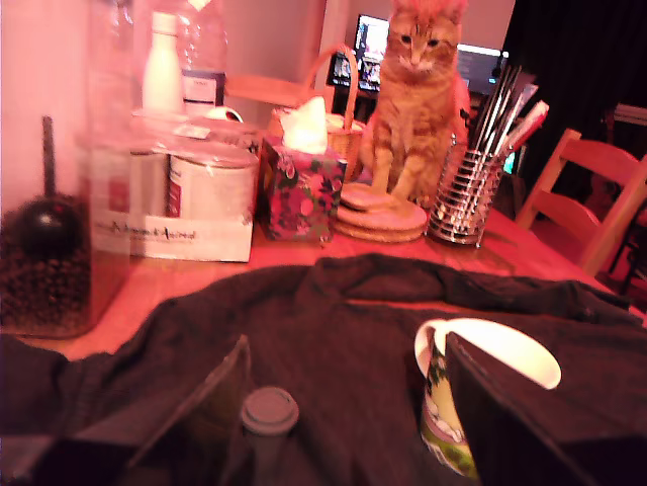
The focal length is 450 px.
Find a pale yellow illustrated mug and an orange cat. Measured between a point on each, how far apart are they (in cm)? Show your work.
Pale yellow illustrated mug: at (442, 403), depth ≈ 30.6 cm
Orange cat: at (414, 91), depth ≈ 76.3 cm
Offset across the image ≈ 37.0 cm
Depth offset = 76.3 - 30.6 = 45.7 cm
Distance = √(offset across the image² + depth offset²) = √(37.0² + 45.7²) = 58.8 cm
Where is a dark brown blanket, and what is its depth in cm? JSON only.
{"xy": [334, 335], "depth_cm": 43.4}
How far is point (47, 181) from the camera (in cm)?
34.0
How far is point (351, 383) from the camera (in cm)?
37.8
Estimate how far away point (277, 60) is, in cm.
200.9
